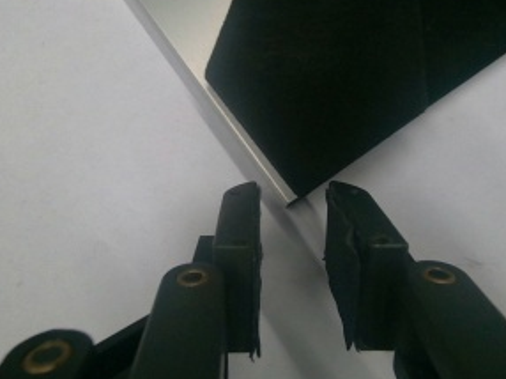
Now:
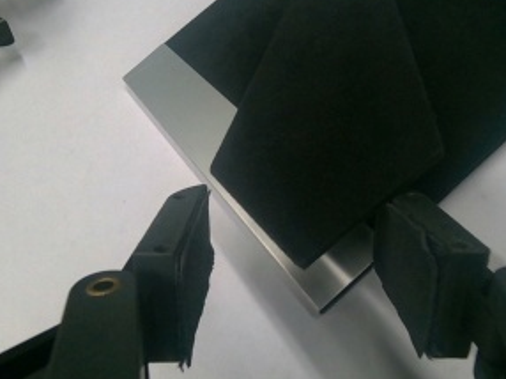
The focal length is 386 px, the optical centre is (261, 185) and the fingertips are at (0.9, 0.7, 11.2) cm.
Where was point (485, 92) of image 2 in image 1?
[476, 17]
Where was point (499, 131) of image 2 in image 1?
[479, 59]
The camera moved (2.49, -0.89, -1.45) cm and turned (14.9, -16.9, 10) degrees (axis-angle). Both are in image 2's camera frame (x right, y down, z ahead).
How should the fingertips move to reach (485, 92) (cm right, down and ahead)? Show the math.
In image 1: (476, 17)
Lens distortion: small
With the camera's turn undone = (476, 17) rotated by (-14.9, 16.9, -10) degrees = (595, 55)
Parallax in x = 595 - 485 = 110 px
Pixels from centre = 595 - 261 = 334 px
Depth = (focal length * move right - pixels from centre * move ahead) / parallax = (386 * 2.49 - 334 * (-1.45)) / 110 = (961.14 - (-484.3)) / 110 = 1445.44 / 110 = 13.1 cm
Right of the camera = (x - centre x) * depth / focal length = (485 - 261) * 13.1 / 386 = 7.6 cm
Down from the camera = (y - centre y) * depth / focal length = (92 - 185) * 13.1 / 386 = -3.2 cm
From the fingertips = (right, down, depth) - fingertips = (7.6, -3.2, 13.1) - (0.9, 0.7, 11.2) = (6.7, -3.9, 1.9) cm
Between the fingers? no
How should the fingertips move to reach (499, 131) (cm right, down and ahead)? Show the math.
In image 1: (479, 59)
Lens distortion: small
With the camera's turn undone = (479, 59) rotated by (-14.9, 16.9, -10) degrees = (617, 95)
Parallax in x = 617 - 499 = 118 px
Pixels from centre = 617 - 261 = 356 px
Depth = (focal length * move right - pixels from centre * move ahead) / parallax = (386 * 2.49 - 356 * (-1.45)) / 118 = (961.14 - (-516.2)) / 118 = 1477.34 / 118 = 12.5 cm
Right of the camera = (x - centre x) * depth / focal length = (499 - 261) * 12.5 / 386 = 7.7 cm
Down from the camera = (y - centre y) * depth / focal length = (131 - 185) * 12.5 / 386 = -1.7 cm
From the fingertips = (right, down, depth) - fingertips = (7.7, -1.7, 12.5) - (0.9, 0.7, 11.2) = (6.8, -2.4, 1.3) cm
Between the fingers? no
